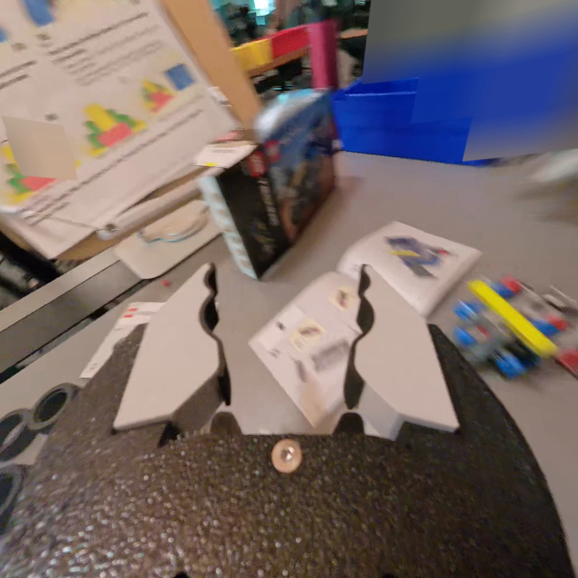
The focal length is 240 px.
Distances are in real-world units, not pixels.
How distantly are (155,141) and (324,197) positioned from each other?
9.77 inches

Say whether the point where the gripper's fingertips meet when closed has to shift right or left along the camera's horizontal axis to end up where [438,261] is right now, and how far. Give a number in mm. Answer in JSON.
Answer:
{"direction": "right", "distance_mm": 166}

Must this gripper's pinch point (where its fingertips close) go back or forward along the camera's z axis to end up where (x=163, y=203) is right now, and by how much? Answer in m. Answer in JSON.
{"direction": "forward", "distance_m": 0.134}

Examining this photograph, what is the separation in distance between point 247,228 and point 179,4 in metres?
0.295

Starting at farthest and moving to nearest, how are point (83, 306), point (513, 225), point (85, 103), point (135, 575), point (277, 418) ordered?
1. point (83, 306)
2. point (513, 225)
3. point (85, 103)
4. point (277, 418)
5. point (135, 575)

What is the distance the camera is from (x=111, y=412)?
0.200 feet

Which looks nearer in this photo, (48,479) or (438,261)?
(48,479)

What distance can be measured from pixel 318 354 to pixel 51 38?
1.341 feet

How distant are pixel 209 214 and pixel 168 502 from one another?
47.2cm

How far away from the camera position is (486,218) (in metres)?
0.309

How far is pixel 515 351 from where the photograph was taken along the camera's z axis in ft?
0.594

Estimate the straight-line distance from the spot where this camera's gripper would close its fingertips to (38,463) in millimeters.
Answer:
125

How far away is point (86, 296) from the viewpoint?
0.370 meters

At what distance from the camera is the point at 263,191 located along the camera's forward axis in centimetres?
26.6

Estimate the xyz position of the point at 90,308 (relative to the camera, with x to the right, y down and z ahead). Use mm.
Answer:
(-287, 28, 350)

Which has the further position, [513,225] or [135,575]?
[513,225]

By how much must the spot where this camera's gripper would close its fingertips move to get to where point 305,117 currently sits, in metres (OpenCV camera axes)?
(0.020, -0.197, 0.147)

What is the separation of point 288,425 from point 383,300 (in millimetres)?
150

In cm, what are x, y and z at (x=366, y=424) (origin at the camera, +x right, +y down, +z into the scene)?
(5.8, 10.1, 18.1)

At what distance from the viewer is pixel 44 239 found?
250mm

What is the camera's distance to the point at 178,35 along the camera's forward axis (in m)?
0.297

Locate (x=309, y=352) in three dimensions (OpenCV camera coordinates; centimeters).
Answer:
(2.0, 6.0, 23.0)

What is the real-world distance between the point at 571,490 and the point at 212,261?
1.295 ft

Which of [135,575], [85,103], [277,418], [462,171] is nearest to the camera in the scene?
[135,575]

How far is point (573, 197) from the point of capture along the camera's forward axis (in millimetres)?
302

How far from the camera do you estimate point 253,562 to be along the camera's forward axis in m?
0.038

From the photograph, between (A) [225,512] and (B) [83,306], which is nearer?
(A) [225,512]
